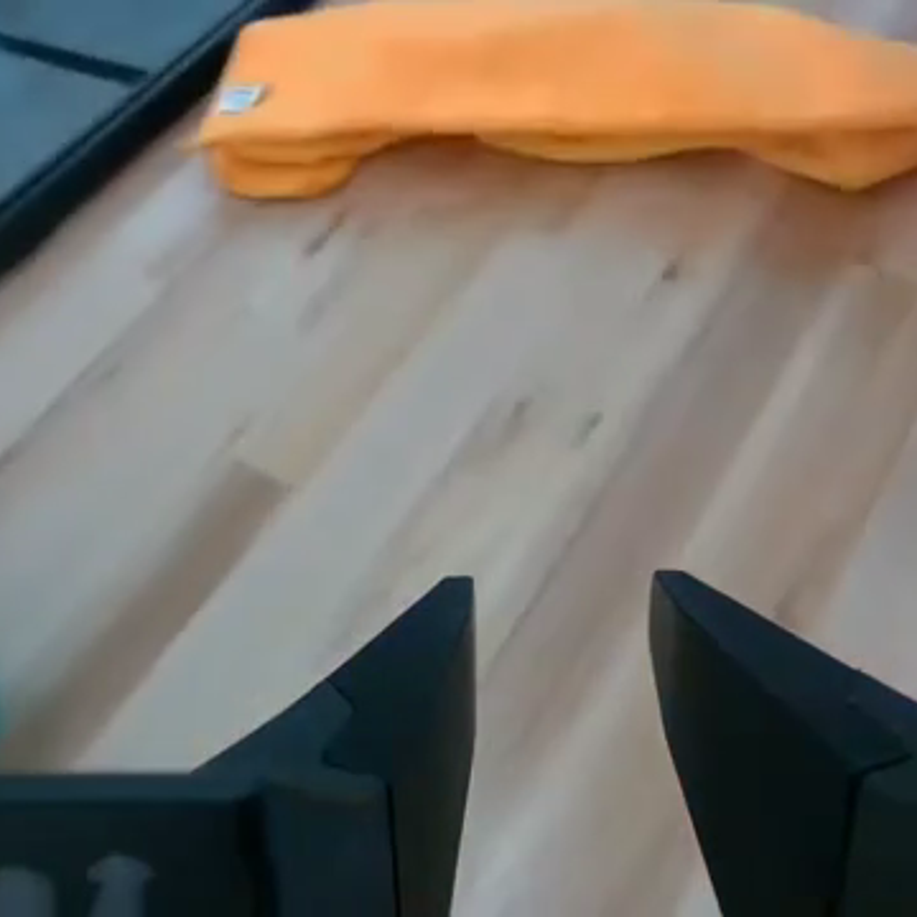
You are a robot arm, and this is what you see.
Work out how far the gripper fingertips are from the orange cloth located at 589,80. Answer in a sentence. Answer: Right now, the orange cloth is 306mm from the gripper tips.
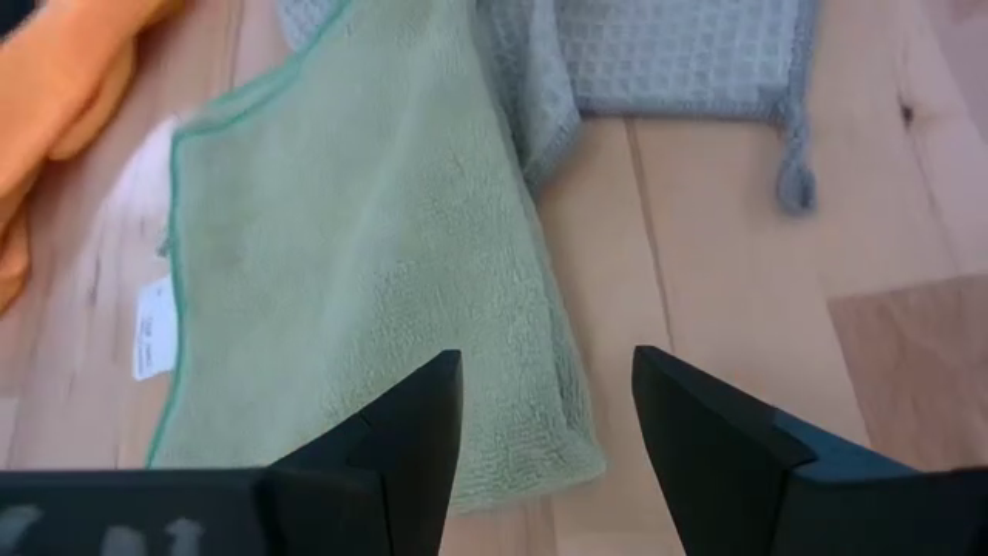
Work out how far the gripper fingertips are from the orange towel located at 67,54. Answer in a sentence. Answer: Right now, the orange towel located at 67,54 is 370mm from the gripper tips.
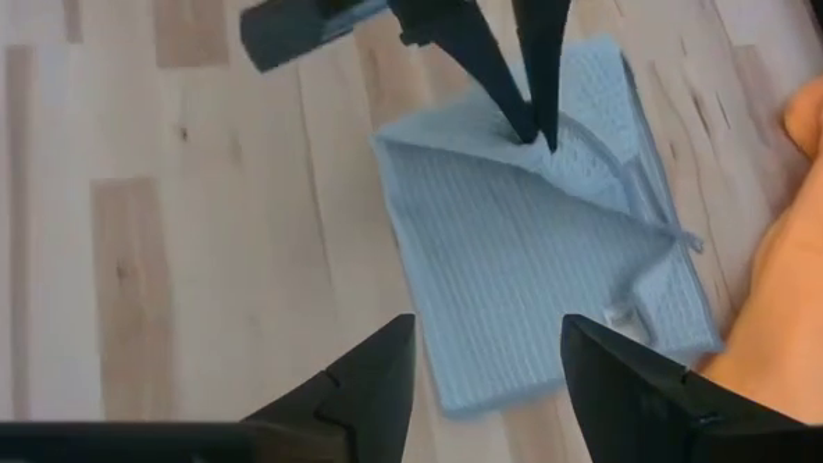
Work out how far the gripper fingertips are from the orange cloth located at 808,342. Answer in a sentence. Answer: Right now, the orange cloth is 283mm from the gripper tips.
